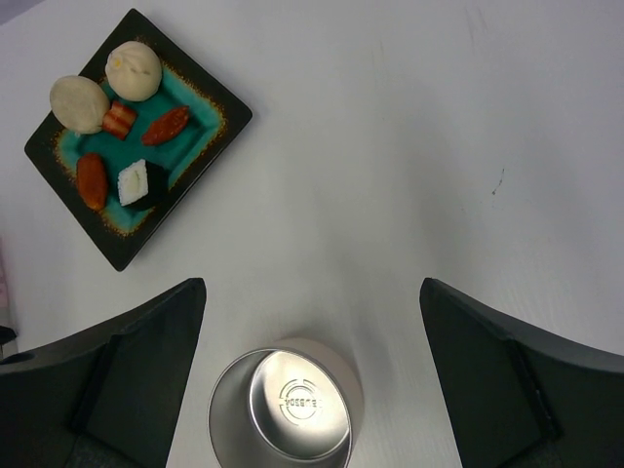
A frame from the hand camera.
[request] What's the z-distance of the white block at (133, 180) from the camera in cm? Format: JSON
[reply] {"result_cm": 37.0}
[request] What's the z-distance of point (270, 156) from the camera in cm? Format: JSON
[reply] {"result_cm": 37.2}
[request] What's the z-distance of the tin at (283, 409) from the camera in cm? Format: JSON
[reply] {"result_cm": 34.1}
